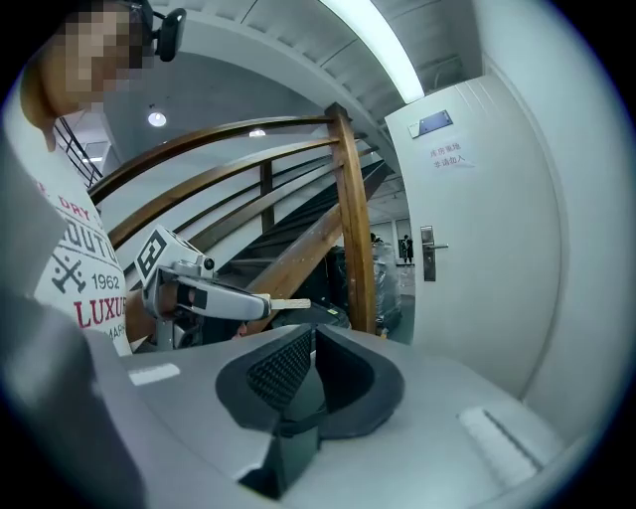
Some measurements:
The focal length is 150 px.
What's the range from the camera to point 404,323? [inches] Roughly 70.9 inches from the viewpoint.
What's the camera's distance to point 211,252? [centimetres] It's 163.5 centimetres away.
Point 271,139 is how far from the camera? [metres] Looks like 2.116 metres.
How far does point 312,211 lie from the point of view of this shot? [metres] I'd say 1.569 metres.
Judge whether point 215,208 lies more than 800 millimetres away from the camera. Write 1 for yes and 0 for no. 1
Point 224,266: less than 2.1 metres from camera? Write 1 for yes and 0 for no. 1
